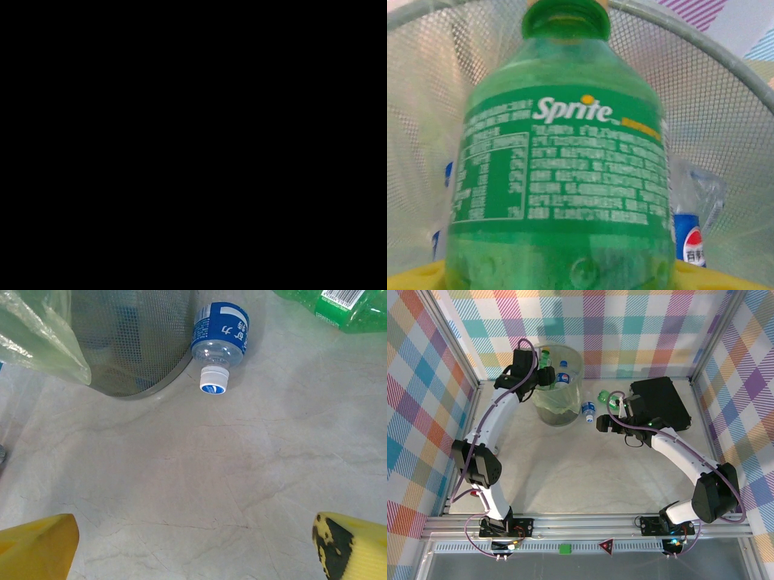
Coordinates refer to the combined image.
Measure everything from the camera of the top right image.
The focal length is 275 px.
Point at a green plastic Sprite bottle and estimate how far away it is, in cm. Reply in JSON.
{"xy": [562, 174], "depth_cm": 6.3}
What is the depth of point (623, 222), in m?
0.063
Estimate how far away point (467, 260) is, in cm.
6.5
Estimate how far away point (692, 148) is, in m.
0.212
